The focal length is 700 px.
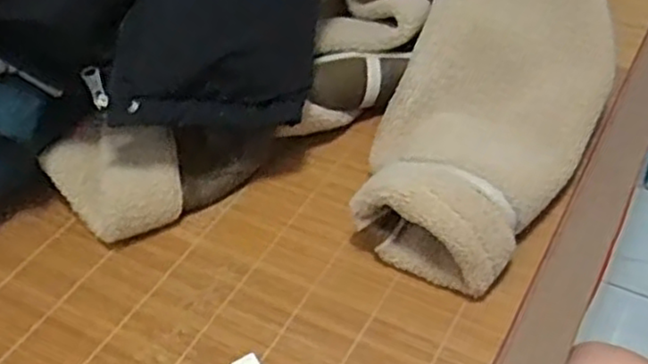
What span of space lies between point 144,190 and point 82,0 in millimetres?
158

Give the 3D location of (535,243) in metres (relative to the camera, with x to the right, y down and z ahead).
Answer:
(0.176, 0.051, 0.563)

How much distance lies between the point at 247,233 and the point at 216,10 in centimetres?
19.1

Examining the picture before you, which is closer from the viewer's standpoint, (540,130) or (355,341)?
(355,341)

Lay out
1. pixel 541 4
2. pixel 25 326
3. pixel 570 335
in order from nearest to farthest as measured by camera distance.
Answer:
pixel 570 335
pixel 25 326
pixel 541 4

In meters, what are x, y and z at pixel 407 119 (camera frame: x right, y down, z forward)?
(0.077, -0.057, 0.635)

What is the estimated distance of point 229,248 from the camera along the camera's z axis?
0.617 m

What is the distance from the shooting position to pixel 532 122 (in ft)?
2.006

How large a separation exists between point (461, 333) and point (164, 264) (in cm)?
25.7

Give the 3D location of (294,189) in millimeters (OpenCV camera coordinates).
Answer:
(-24, 7, 648)

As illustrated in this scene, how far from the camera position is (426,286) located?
0.553 meters

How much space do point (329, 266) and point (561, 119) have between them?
24.2 cm

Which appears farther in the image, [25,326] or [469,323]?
[25,326]

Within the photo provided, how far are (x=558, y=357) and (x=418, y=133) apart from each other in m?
0.225

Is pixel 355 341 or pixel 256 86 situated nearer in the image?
pixel 355 341

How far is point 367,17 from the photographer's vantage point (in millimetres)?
714

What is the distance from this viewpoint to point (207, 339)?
0.554 metres

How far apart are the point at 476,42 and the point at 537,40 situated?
6.0cm

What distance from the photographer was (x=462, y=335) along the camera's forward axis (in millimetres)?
517

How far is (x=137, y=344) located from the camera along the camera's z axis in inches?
22.27

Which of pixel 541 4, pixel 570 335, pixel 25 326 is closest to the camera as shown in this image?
pixel 570 335

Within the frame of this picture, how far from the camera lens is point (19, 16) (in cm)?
56.0

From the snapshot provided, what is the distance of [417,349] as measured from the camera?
0.519m
